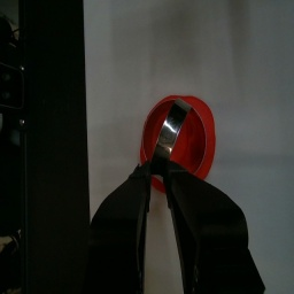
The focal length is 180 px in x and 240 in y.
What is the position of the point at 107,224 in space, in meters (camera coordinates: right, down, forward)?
(-0.015, 0.023, 0.072)

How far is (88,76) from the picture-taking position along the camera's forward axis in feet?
0.749

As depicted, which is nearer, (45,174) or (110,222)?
(110,222)

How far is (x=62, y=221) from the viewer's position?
0.227m

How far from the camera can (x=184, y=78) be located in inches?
7.79

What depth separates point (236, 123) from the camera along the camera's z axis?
182 millimetres

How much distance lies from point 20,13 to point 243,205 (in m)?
0.352

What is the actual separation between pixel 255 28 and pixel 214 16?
4.2cm

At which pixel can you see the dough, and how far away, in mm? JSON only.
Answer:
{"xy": [198, 138], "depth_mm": 184}

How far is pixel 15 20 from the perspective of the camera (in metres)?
0.266

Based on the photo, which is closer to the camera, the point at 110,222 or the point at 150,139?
the point at 110,222

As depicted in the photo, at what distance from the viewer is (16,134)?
253 millimetres

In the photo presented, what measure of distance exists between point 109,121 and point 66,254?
0.136 m

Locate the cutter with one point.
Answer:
(172, 129)

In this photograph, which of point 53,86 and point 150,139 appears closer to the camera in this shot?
point 150,139

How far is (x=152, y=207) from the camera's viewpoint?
199 mm

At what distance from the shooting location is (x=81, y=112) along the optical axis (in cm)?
22.8

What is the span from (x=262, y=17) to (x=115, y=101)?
16.9cm

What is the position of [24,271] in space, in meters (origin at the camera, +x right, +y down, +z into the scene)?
(-0.162, 0.124, 0.238)
